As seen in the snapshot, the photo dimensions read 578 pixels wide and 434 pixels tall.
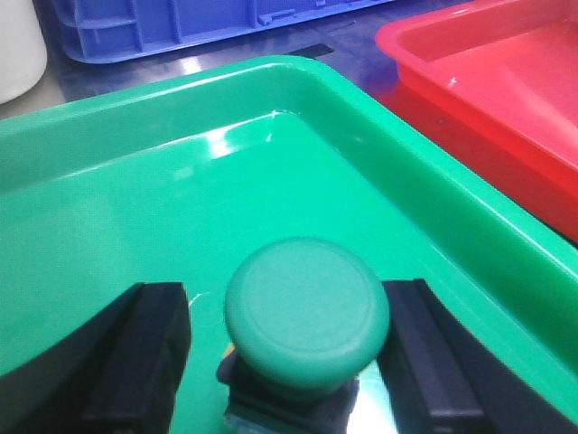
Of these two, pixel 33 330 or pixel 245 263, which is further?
pixel 33 330

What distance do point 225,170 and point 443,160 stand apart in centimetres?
11.2

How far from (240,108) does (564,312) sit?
0.194 m

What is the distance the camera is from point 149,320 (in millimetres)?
98

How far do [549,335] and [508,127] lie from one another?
0.354ft

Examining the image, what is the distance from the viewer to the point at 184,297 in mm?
112

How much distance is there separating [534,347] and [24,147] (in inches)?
9.70

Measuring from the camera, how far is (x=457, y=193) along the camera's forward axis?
199mm

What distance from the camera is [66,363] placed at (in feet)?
0.256

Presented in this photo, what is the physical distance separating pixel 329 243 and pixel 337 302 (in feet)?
0.057

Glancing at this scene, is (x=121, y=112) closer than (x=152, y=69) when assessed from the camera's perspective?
Yes

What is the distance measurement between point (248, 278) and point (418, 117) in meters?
0.214

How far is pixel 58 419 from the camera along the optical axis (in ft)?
0.229

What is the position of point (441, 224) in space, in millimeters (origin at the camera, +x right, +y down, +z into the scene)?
(76, 12, 207)

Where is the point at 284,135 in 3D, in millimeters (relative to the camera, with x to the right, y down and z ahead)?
(4, -38, 268)

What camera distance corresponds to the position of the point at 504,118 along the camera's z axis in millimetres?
236

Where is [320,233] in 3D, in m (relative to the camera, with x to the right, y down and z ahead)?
(0.021, 0.017, 0.215)

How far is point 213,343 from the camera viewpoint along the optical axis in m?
0.175

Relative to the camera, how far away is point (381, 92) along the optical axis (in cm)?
31.2

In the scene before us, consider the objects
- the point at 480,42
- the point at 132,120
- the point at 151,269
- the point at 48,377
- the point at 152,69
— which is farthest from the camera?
the point at 480,42

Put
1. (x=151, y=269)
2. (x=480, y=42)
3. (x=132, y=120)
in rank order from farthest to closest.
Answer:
(x=480, y=42) > (x=132, y=120) > (x=151, y=269)

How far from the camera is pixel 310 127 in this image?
0.895ft
